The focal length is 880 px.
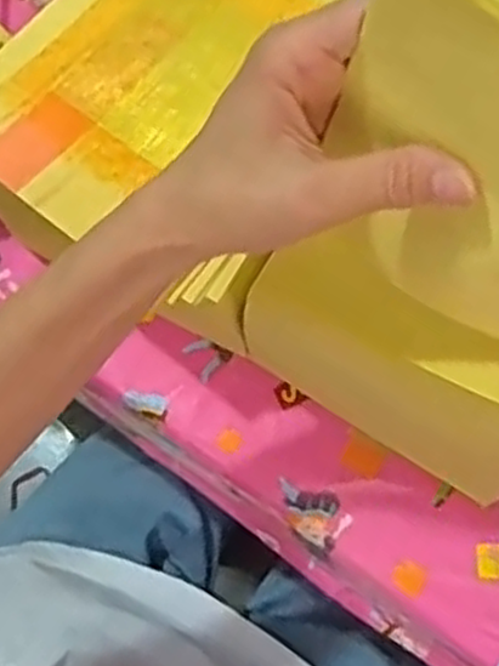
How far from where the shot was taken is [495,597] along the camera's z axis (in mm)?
491

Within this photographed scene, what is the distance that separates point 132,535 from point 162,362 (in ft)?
0.64

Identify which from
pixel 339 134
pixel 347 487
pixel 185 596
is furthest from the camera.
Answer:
pixel 185 596

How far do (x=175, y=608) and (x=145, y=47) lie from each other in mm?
382

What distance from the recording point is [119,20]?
1.532 feet

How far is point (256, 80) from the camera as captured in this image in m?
0.28

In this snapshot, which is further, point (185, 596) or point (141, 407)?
point (185, 596)

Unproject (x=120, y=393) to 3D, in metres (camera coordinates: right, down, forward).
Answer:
(-0.073, 0.033, 0.521)

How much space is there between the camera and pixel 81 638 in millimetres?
604

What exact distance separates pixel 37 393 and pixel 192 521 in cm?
38.2

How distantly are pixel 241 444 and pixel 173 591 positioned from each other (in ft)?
0.60

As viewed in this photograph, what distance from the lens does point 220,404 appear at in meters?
0.52

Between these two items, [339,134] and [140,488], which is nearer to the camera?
[339,134]

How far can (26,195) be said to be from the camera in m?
0.43

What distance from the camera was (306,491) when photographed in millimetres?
502

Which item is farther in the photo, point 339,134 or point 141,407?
point 141,407

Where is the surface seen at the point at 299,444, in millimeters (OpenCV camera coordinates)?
(29, 61, 511)

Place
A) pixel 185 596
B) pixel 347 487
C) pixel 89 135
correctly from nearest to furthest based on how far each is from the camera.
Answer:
pixel 89 135
pixel 347 487
pixel 185 596

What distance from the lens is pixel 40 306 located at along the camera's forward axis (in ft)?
1.07

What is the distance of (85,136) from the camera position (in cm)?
44.3

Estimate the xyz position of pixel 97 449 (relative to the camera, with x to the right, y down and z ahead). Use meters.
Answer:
(-0.121, 0.090, 0.735)

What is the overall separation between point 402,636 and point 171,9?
0.38m

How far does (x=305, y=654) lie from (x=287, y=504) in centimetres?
19.6
